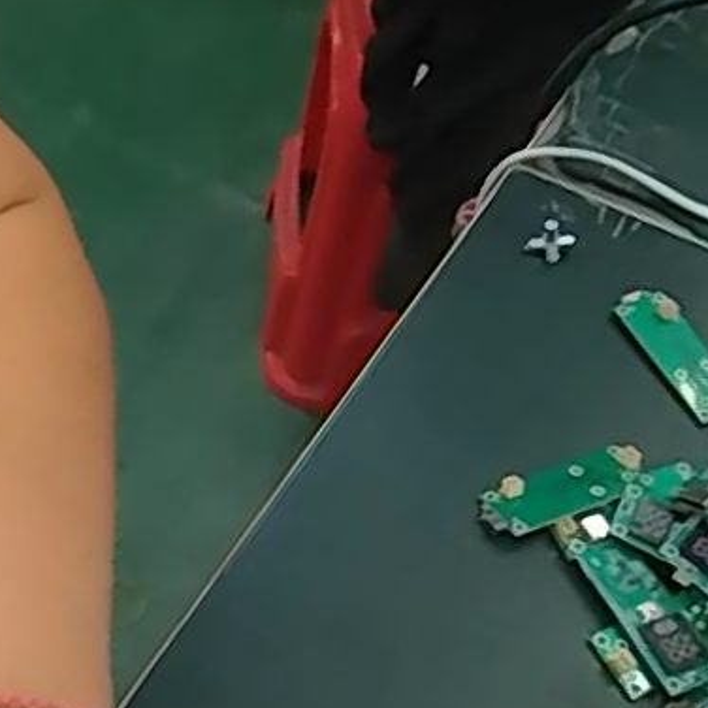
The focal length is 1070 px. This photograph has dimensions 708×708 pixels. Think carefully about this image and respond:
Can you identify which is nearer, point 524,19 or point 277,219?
point 524,19

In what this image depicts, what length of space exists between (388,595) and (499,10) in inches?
21.44

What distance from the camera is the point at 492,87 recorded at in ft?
2.62

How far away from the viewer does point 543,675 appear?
0.29 m

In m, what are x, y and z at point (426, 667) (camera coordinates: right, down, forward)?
(0.019, 0.086, 0.294)

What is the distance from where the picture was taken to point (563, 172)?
1.346ft

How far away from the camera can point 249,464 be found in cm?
126.3

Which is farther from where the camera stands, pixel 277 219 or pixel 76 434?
pixel 277 219

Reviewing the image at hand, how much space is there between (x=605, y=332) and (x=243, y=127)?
1.17m

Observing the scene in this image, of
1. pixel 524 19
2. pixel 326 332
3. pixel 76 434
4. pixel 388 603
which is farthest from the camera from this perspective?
pixel 326 332

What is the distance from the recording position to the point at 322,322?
1183mm

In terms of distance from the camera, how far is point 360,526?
317mm

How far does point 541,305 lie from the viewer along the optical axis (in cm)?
37.5

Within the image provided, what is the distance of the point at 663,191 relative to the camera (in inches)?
15.84

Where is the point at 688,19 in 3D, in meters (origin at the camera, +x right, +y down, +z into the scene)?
(0.133, -0.135, 0.465)

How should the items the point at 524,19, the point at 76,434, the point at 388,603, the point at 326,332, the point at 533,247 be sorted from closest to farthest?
the point at 76,434, the point at 388,603, the point at 533,247, the point at 524,19, the point at 326,332

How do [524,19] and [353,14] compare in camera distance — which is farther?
[353,14]

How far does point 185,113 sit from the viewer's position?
152.2 centimetres

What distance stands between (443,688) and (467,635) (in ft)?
0.06

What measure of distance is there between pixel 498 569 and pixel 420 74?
60.8 cm

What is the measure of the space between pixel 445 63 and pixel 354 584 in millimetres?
600

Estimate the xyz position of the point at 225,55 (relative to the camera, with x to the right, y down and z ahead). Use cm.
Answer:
(-19.7, -44.6, 159.9)

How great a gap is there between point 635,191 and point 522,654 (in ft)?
0.60
